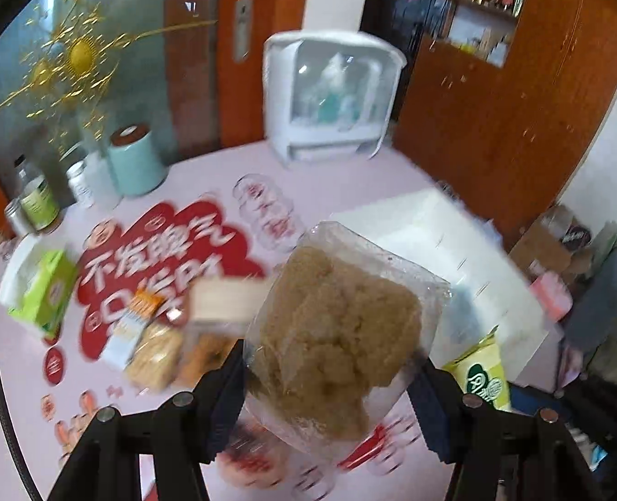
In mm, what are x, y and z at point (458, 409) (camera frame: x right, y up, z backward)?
(43, -45, -63)

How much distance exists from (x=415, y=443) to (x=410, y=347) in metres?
0.287

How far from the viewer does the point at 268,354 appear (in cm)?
9.4

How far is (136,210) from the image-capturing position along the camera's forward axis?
49.2 centimetres

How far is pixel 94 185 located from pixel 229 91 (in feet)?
1.196

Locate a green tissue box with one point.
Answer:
(43, 293)

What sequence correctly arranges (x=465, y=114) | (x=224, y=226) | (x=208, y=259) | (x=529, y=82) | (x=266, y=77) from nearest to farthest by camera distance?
(x=208, y=259) < (x=224, y=226) < (x=266, y=77) < (x=529, y=82) < (x=465, y=114)

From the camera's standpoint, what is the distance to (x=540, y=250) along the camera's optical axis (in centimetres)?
119.4

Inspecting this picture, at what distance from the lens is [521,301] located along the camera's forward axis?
34.7 centimetres

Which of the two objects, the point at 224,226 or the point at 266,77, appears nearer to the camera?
the point at 224,226

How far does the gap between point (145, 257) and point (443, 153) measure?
6.797ft

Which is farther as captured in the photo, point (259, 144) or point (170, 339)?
point (259, 144)

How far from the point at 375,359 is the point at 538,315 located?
413 millimetres

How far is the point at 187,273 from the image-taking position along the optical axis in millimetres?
406

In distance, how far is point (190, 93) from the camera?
54.2cm

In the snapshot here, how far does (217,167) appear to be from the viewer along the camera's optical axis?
598mm

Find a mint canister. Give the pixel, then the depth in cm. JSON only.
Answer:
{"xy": [136, 160], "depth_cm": 46.2}

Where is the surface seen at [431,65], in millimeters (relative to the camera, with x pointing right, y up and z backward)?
(875, 1397, -1609)

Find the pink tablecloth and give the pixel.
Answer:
(20, 375)

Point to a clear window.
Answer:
(335, 101)

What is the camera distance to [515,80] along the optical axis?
111.3 centimetres
